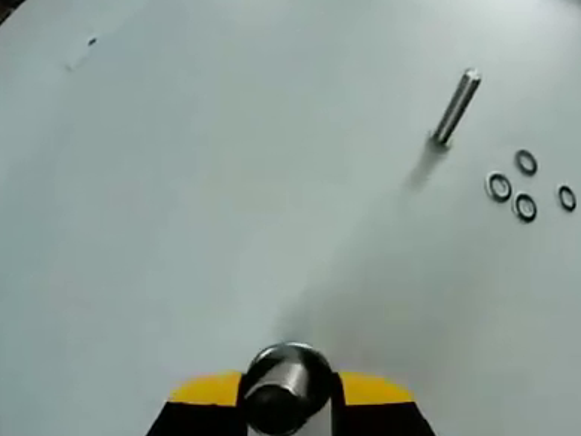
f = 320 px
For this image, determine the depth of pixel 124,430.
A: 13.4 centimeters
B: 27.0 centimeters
A
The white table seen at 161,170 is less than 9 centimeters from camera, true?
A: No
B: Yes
A
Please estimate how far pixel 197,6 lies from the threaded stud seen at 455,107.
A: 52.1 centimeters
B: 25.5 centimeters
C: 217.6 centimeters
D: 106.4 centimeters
B
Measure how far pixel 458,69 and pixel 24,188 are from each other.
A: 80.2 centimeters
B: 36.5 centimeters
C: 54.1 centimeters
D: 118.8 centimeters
B
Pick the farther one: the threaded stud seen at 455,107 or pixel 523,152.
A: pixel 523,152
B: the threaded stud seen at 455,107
A
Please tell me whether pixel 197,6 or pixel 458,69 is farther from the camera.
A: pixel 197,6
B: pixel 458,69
A
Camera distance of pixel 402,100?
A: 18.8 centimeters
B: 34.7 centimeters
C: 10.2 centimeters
A
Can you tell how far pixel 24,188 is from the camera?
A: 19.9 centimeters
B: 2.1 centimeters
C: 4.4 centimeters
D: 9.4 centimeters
A
